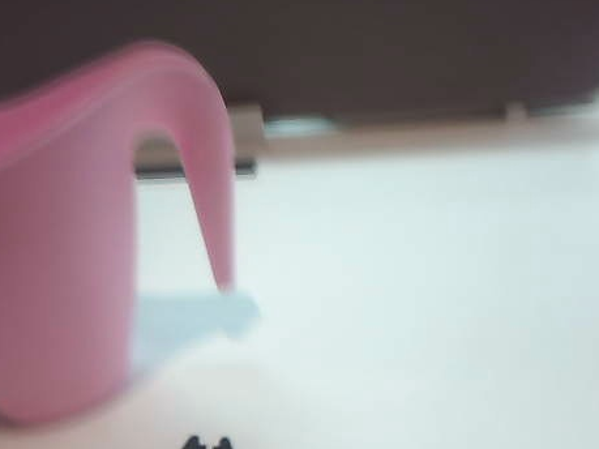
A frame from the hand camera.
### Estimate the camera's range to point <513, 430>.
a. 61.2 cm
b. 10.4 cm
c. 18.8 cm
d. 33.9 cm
d

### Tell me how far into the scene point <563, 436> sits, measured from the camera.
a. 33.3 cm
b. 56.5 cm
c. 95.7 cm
a

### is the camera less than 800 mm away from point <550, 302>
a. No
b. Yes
b

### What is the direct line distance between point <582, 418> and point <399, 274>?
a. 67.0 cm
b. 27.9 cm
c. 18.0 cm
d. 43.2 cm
c

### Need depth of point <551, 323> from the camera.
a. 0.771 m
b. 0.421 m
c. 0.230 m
b

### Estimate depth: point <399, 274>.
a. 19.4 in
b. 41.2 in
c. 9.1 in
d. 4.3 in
a

